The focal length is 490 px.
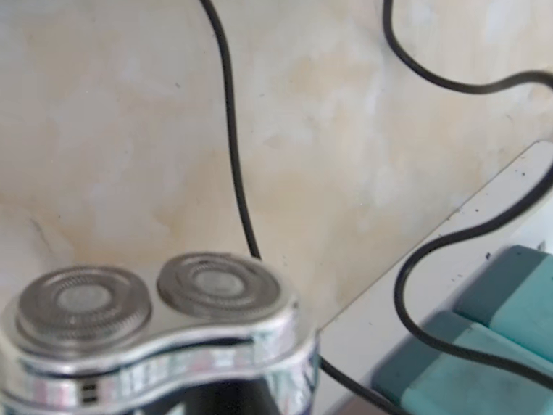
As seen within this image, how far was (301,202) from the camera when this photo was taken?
0.177 meters

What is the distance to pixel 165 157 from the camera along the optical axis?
13.8cm

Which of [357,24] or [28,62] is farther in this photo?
[357,24]

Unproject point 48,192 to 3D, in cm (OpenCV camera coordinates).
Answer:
(-6.0, -0.3, 11.8)

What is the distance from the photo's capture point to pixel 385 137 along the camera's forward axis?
0.195 m

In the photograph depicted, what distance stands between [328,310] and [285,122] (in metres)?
0.076

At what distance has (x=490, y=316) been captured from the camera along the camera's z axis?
0.193 meters

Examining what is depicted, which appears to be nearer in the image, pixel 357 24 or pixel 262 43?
pixel 262 43

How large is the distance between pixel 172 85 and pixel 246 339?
0.084m

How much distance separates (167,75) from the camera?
0.131m

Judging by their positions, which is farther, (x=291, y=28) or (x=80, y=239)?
(x=291, y=28)

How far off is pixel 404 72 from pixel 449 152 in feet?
0.152

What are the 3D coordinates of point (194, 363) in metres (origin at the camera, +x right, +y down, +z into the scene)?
(-0.011, 0.019, 0.065)

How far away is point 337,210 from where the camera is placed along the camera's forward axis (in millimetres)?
190

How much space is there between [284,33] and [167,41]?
41mm

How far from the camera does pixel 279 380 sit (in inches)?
2.77

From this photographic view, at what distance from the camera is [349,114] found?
18.0 cm

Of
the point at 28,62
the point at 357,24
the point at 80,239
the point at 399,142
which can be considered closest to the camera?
the point at 28,62

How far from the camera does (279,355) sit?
7.1cm

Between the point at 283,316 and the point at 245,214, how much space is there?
0.291 ft

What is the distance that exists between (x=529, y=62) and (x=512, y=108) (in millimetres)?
19

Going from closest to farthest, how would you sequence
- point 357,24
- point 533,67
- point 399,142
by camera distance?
point 357,24 → point 399,142 → point 533,67

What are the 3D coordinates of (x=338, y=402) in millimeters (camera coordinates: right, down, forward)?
(19, 61, 180)
